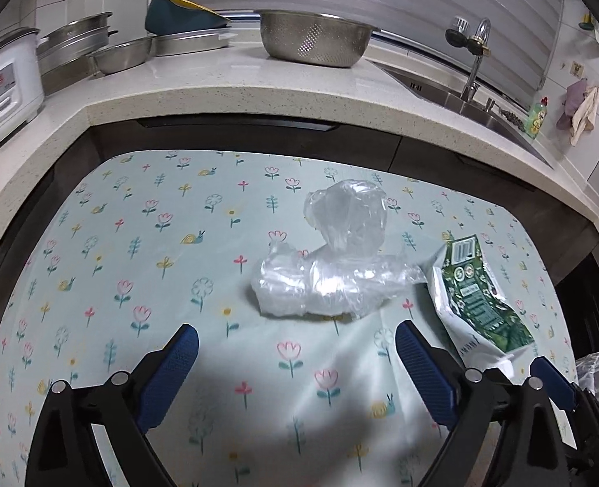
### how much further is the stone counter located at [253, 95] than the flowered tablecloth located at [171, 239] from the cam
Measured from the camera, the stone counter located at [253, 95] sits behind the flowered tablecloth located at [171, 239] by 9 centimeters.

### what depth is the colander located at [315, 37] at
Measured from the camera, the colander located at [315, 37] is 37 centimeters away.

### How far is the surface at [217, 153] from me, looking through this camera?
As far as I can tell, the surface at [217, 153] is 29 centimeters from the camera.

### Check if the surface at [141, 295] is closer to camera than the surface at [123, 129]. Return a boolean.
true

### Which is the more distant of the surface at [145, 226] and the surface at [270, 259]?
Looking at the surface at [145, 226] and the surface at [270, 259], the one further back is the surface at [145, 226].

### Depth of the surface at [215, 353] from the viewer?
The surface at [215, 353] sits 15 centimeters from the camera.

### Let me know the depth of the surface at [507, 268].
The surface at [507, 268] lies at roughly 23 centimeters from the camera.

